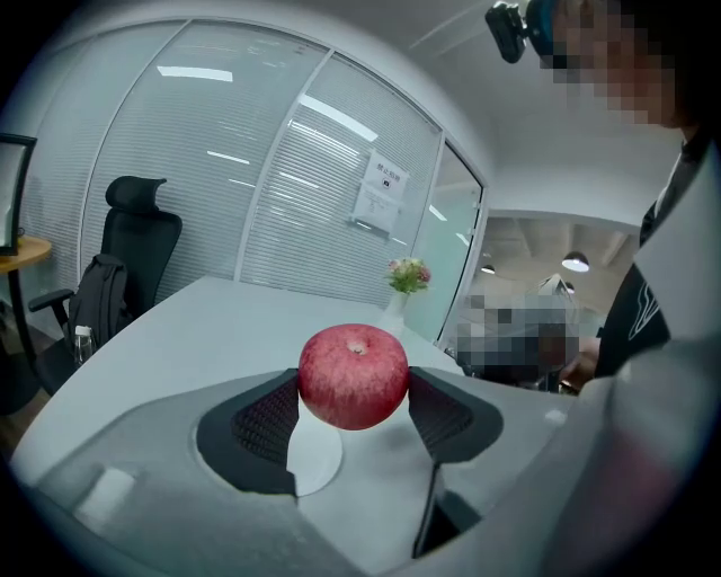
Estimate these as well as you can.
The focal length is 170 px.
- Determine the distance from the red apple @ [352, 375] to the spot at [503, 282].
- 5415 millimeters.
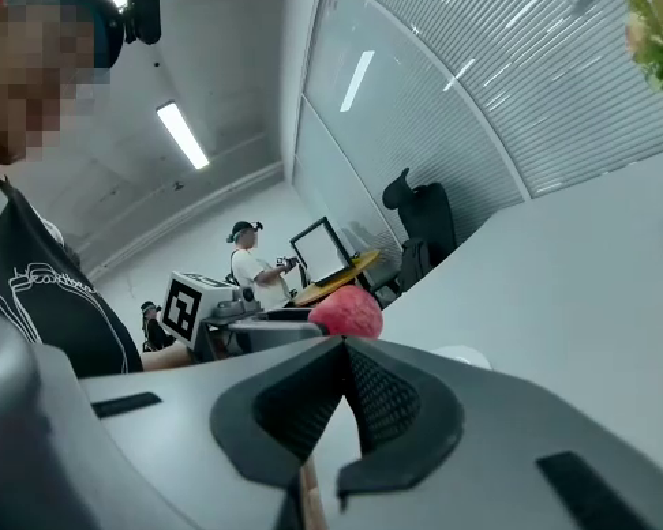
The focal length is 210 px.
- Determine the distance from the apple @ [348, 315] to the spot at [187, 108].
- 3689 millimeters.
